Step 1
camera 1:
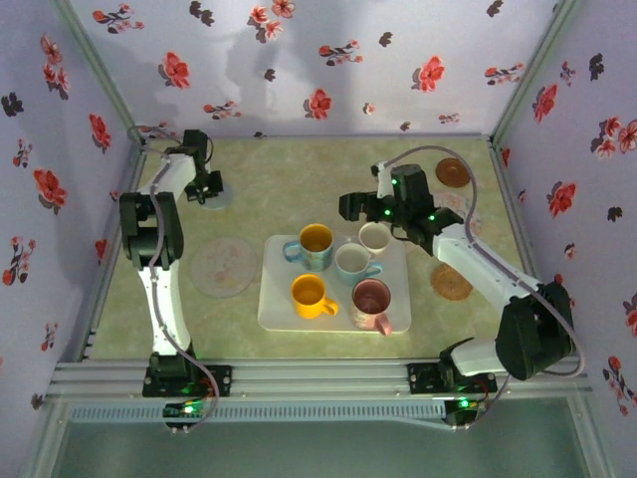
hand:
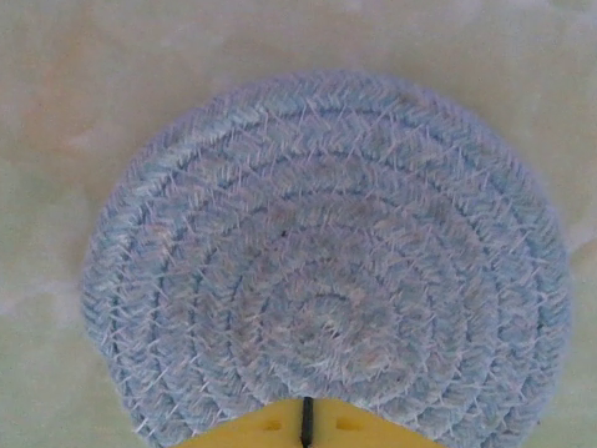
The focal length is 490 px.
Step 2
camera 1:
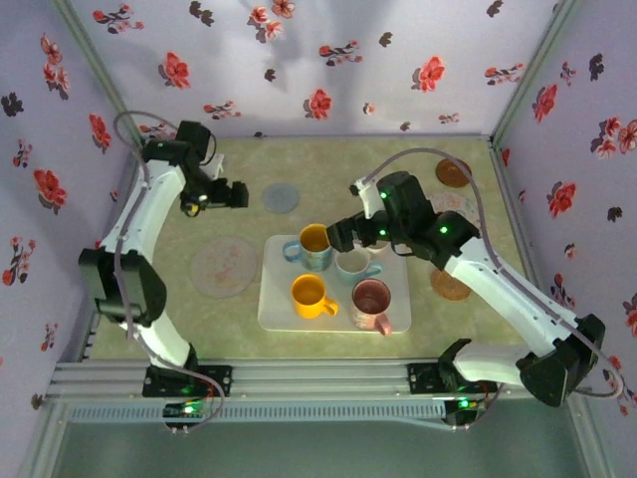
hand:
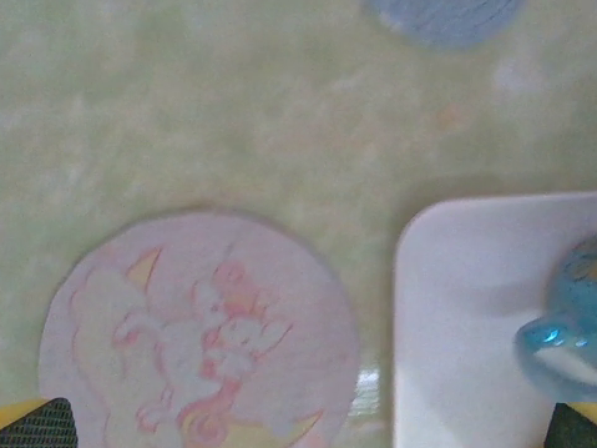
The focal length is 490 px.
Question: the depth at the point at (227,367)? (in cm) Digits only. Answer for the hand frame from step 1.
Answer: 11.3

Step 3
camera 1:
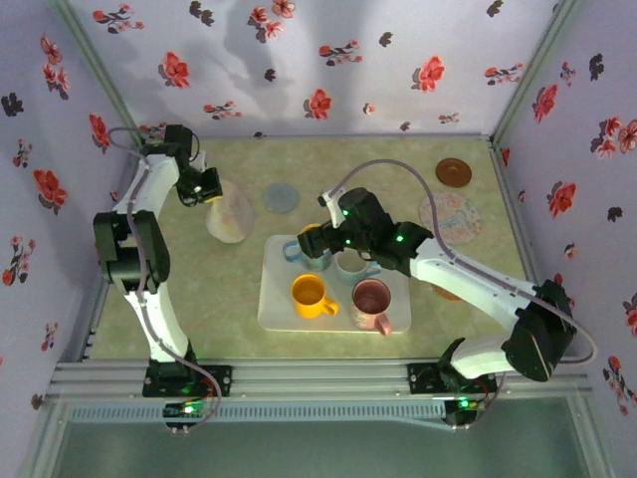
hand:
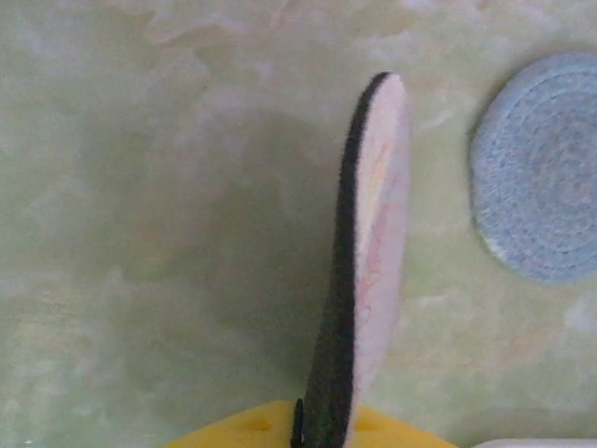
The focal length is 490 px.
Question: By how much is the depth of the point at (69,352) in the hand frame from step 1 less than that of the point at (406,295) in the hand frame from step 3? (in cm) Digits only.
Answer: 10.4

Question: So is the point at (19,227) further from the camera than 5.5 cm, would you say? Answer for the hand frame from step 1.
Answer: yes

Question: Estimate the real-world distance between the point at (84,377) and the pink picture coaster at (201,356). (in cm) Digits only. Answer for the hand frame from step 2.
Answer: 6.4

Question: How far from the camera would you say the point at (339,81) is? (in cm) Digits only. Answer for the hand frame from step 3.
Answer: 18.9

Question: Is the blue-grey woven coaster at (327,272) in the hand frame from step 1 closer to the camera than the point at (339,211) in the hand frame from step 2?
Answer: yes

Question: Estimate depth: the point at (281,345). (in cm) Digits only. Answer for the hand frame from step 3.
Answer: 20.2

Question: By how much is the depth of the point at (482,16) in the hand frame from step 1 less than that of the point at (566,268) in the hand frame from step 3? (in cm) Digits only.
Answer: 13.0

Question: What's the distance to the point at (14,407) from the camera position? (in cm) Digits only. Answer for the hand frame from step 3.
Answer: 17.4

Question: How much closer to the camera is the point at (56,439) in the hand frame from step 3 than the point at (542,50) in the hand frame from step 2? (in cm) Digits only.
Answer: 9.5

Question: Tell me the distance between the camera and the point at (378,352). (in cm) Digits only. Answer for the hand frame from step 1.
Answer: 11.3

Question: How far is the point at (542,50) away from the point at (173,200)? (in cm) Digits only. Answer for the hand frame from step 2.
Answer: 22.1

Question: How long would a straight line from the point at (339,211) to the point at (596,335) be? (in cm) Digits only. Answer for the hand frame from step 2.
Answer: 15.0

